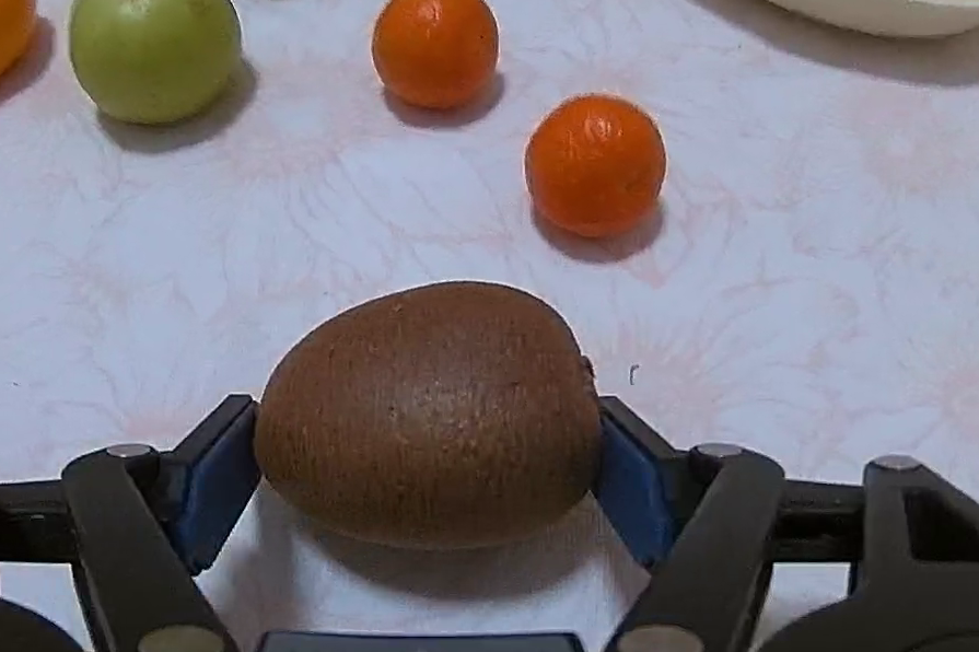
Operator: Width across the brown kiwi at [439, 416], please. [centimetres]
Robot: 5.5
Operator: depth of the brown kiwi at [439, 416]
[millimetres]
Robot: 119
